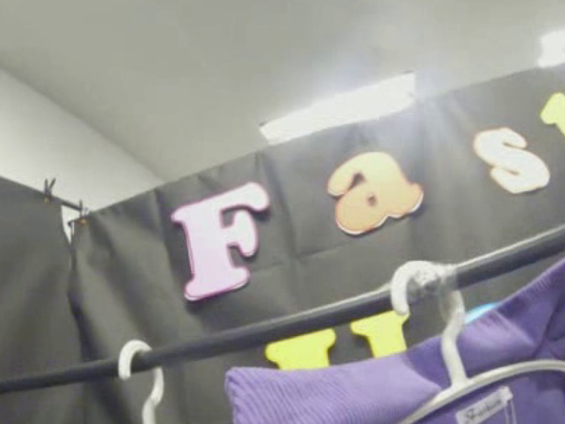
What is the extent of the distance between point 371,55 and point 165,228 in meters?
2.059

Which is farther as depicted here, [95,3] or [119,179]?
[119,179]

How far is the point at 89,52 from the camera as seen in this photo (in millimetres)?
2191

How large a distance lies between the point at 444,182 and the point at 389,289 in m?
0.889

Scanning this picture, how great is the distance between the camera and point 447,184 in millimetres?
1100

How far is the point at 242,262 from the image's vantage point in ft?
3.745

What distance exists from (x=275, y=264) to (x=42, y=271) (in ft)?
2.194

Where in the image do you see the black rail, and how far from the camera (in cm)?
[336,308], 31.0 cm

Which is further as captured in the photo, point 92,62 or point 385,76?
point 385,76

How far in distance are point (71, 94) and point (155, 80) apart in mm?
524

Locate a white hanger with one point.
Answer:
(456, 357)

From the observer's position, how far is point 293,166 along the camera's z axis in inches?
50.29

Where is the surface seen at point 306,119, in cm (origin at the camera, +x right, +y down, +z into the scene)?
(19.6, -71.5, 304.8)

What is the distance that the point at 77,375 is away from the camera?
1.130 ft

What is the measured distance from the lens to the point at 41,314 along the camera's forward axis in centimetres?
103.8

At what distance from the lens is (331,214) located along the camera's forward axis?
1.160 meters

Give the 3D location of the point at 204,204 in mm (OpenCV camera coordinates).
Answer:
(-223, -25, 1271)

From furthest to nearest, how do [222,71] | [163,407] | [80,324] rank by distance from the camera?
[222,71] → [80,324] → [163,407]

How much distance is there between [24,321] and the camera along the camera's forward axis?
0.969m
